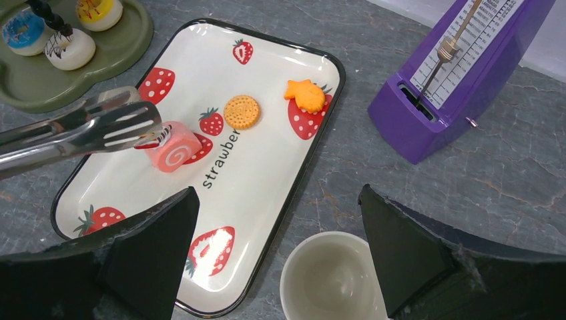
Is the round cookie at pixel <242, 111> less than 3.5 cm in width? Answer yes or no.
No.
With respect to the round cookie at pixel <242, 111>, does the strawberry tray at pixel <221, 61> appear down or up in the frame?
Up.
